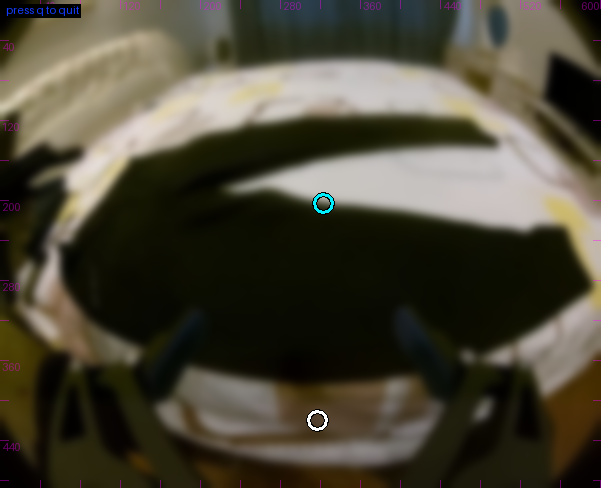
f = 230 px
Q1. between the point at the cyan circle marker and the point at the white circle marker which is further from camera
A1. The point at the cyan circle marker sits farther back.

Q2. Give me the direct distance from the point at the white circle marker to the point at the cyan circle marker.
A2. 0.223 m or so.

